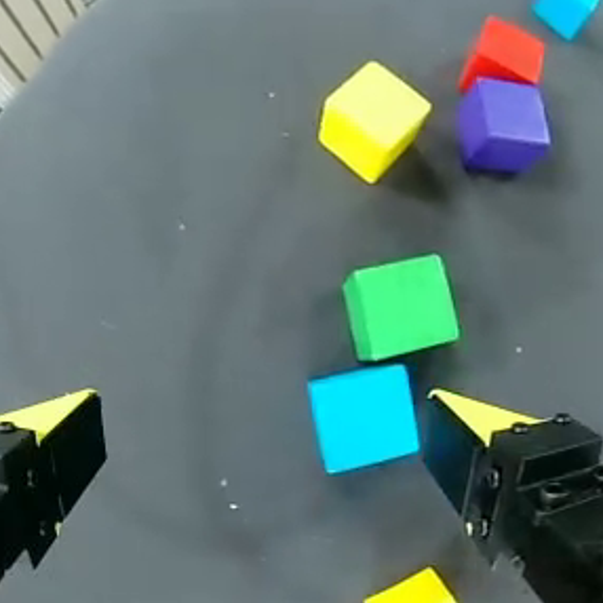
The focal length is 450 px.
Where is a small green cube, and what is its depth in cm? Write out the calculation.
Location: (403, 304)
Endpoints: (389, 264), (410, 352)
Span in pixels = √((410 − 389)² + (352 − 264)²) = 90 px
Real span ≈ 2.9 cm
Distance from the camera = focal length × real span ÷ span in pixels = 450 × 2.9 ÷ 90 = 14.5 cm
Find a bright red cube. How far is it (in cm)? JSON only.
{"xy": [502, 53], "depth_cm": 16.6}
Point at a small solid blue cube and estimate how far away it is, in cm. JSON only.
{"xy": [365, 418], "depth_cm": 12.8}
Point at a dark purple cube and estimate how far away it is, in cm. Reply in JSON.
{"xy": [502, 125], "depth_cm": 15.6}
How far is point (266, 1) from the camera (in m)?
0.212
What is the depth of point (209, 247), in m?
0.176
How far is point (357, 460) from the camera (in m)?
0.125
